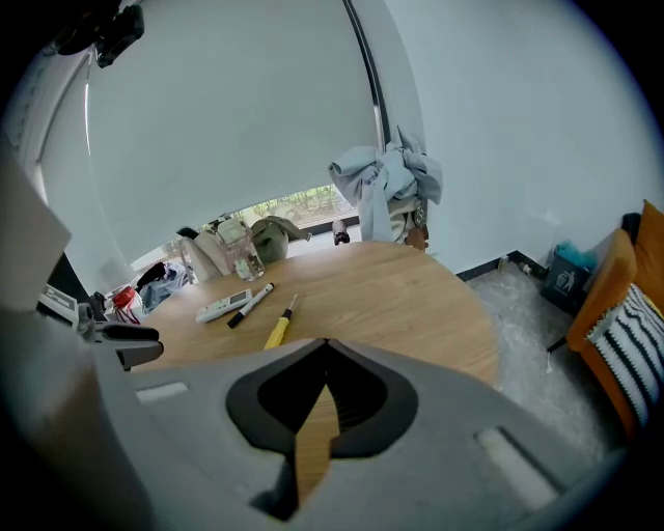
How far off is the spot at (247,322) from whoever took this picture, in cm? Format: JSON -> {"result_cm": 30.2}
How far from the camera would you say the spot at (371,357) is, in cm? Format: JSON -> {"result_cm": 7.9}
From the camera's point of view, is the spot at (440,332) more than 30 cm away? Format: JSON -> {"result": false}
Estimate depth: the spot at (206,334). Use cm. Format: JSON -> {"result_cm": 28.6}
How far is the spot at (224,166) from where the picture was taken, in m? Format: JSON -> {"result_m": 0.554}
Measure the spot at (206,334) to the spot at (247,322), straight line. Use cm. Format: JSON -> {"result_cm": 11.1}
